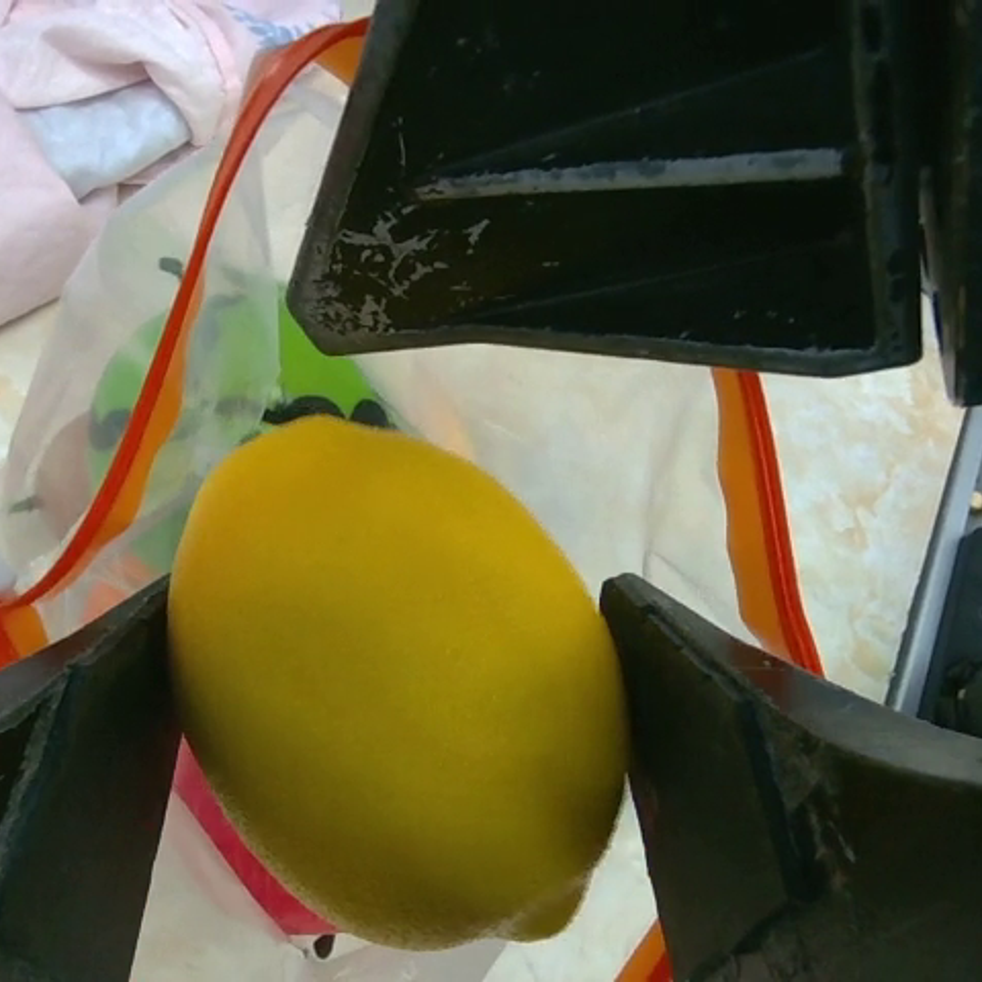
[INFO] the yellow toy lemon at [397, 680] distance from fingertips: 0.041 m.
